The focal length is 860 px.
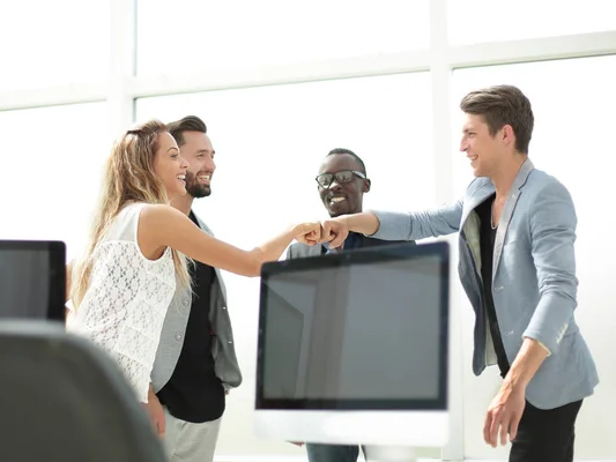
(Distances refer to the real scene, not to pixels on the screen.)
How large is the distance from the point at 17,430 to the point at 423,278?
930mm

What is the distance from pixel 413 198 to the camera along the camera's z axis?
450cm

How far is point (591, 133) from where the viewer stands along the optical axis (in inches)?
170

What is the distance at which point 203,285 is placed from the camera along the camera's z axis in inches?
119

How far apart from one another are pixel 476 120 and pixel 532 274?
532mm

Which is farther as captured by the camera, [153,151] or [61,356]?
[153,151]

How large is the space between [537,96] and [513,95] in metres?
1.93

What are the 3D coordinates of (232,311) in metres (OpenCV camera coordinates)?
(-0.42, 0.45, 4.82)

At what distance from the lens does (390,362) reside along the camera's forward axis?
1499mm

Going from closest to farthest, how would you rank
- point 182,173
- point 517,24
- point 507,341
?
point 507,341
point 182,173
point 517,24

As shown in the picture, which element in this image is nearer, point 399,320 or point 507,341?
point 399,320

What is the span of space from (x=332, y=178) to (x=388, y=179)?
88 cm

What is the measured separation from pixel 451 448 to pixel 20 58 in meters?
3.52

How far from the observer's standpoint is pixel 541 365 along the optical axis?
2214mm

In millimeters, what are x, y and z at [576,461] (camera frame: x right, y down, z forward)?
(1303, 1120, 4190)

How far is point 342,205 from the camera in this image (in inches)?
142

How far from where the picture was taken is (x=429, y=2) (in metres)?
4.57

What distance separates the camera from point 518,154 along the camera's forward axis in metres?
2.51

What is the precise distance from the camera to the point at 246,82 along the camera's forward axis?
4.85 meters

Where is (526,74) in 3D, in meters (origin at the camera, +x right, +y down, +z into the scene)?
(1.12, -0.81, 4.43)

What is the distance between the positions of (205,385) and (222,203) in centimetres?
201

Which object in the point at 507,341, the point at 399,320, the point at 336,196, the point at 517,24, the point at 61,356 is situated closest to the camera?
the point at 61,356

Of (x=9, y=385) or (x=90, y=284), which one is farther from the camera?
(x=90, y=284)
